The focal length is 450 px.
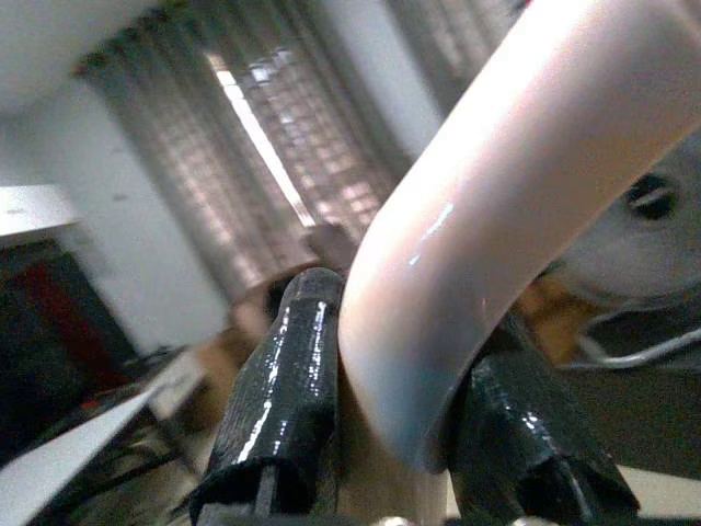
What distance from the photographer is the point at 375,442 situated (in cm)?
6.4

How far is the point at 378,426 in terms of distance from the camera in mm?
63

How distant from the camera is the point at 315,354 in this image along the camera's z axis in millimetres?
61

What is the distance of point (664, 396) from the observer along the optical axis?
85.9 cm

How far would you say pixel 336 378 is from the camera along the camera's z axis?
2.40 inches

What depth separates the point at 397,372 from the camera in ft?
0.203

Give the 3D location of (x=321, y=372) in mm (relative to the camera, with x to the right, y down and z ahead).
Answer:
(-4, 15, 58)

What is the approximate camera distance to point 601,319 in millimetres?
1012

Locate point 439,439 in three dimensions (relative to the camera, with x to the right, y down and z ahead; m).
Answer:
(0.013, 0.027, 0.066)

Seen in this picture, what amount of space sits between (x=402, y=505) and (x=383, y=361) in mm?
23

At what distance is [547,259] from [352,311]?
0.092 ft

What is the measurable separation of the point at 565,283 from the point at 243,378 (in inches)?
38.45

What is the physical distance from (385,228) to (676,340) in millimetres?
1155

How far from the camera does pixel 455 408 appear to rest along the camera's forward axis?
0.066 m

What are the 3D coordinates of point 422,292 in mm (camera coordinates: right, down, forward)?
(10, 5, 60)

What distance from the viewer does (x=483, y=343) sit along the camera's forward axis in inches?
2.45

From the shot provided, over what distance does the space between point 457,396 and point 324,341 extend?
21 millimetres
